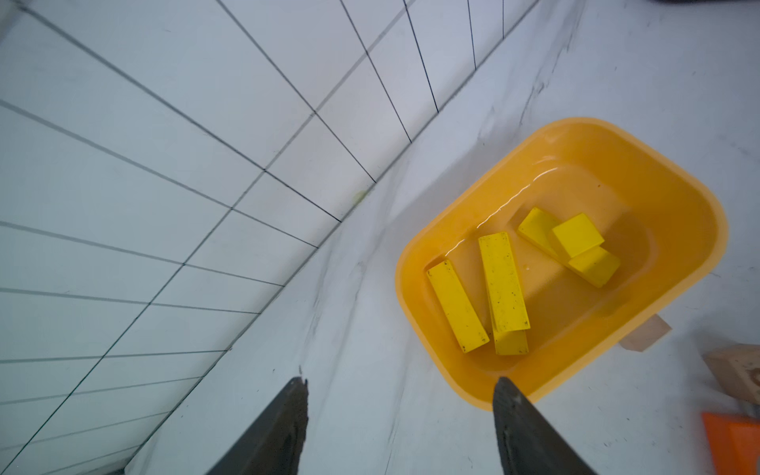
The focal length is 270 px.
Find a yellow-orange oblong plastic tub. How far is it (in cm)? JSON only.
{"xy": [582, 167], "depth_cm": 28.7}
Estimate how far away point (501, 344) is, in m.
0.257
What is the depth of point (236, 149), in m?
0.254
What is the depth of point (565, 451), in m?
0.064
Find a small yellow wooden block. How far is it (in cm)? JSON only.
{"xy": [463, 319], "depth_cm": 27.5}
